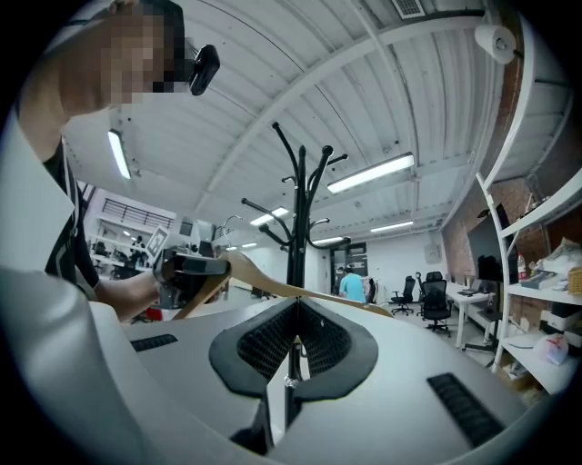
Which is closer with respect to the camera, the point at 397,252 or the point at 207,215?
the point at 207,215

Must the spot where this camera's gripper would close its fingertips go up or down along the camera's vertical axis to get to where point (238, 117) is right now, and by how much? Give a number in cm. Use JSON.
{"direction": "up", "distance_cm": 138.2}

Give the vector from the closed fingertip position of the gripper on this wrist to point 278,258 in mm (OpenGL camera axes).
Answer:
(-625, -938, -4802)

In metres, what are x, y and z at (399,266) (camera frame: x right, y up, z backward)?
(3.585, -1.223, -4.001)

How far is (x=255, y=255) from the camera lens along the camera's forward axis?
5.496m

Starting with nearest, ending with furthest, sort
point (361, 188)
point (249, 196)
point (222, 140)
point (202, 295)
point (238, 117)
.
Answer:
1. point (202, 295)
2. point (238, 117)
3. point (222, 140)
4. point (361, 188)
5. point (249, 196)

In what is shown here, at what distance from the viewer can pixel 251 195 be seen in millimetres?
2900

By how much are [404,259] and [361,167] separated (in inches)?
153.16

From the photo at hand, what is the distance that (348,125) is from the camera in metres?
1.319

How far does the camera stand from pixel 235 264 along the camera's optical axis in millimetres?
221

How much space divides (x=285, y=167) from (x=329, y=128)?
92.7cm

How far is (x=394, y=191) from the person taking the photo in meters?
2.452

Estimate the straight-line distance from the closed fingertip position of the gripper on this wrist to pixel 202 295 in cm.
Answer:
20.4

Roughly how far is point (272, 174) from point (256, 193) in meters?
0.736

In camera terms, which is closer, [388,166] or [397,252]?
[388,166]

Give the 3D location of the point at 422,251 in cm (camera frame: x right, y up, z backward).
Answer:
(425.4, -66.8, -361.6)

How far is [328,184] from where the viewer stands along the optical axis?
1.922 meters

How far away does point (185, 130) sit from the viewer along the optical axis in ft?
4.202

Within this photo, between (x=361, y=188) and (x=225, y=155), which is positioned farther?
(x=361, y=188)

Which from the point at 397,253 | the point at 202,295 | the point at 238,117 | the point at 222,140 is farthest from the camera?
the point at 397,253

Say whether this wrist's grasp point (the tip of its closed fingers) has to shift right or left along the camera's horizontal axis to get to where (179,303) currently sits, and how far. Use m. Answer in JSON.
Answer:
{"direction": "left", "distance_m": 0.214}

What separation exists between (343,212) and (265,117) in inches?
117.75

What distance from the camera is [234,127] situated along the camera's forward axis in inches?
54.34

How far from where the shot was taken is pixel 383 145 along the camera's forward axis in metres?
1.496

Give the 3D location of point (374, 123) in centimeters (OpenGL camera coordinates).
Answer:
(91.2, 126.8, -121.9)

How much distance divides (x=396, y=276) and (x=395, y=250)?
0.927m

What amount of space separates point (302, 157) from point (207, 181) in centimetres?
273.7
